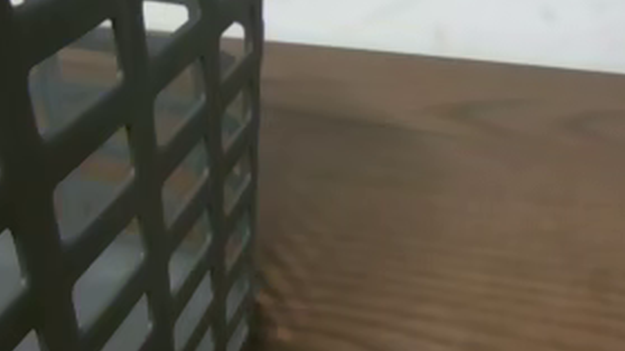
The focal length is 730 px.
- What's the depth to the point at (x=23, y=182) in mm?
= 131
- Find the distance between the point at (x=390, y=135) and the camera. Answer in mm.
= 487
- Distance of the point at (x=605, y=177) from the lens in mm?
= 435
- Would the point at (x=368, y=103) be farther from the viewpoint than the point at (x=247, y=3)? Return a boolean.
= true
- Depth comparison between the point at (x=68, y=23) and the point at (x=610, y=133): which is farther?
= point at (x=610, y=133)
- Can you measure the point at (x=605, y=177) to the point at (x=247, y=3) in mm?
= 301
